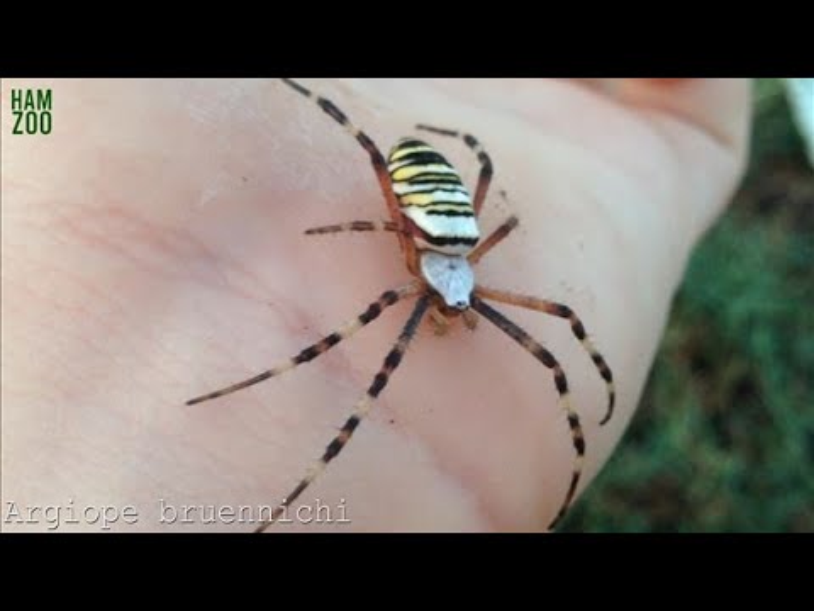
Out of the spot at pixel (506, 265) and the spot at pixel (133, 304), the one further from the camera is the spot at pixel (506, 265).
In this image, the depth of the spider at (434, 279) is roughly 6.2in.
Along the camera's viewing axis, the spot at pixel (301, 499) is 5.5in out.
In camera coordinates, the spot at pixel (514, 499) has a depth of 6.0in.
